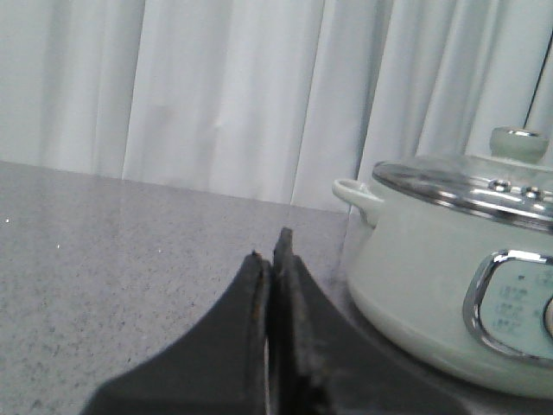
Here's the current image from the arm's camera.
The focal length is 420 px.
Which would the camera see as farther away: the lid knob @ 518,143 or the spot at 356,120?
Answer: the spot at 356,120
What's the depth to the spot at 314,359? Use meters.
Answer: 0.068 m
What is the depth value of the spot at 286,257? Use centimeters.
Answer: 12.4 cm
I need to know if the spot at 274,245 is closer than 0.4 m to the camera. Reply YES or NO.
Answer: NO
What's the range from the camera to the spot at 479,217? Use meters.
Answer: 0.296 m
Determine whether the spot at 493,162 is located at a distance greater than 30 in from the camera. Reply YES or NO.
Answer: NO
